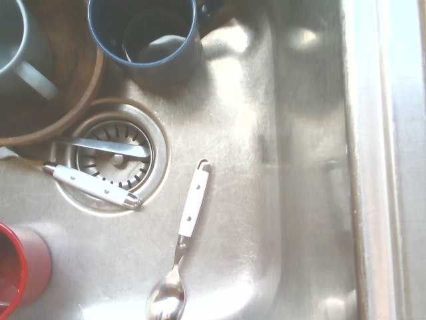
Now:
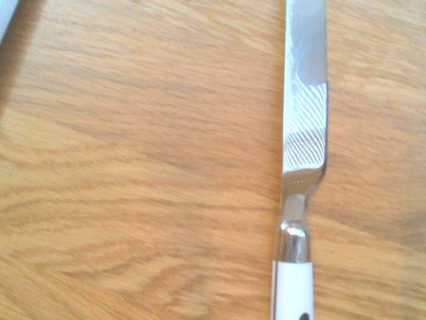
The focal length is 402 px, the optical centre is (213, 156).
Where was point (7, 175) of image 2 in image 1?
out of view
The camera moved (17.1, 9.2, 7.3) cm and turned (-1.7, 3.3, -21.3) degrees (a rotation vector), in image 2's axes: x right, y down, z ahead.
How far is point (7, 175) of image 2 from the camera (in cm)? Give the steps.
In image 1: out of view, so can't triangulate
Depth ~ 13.3 cm
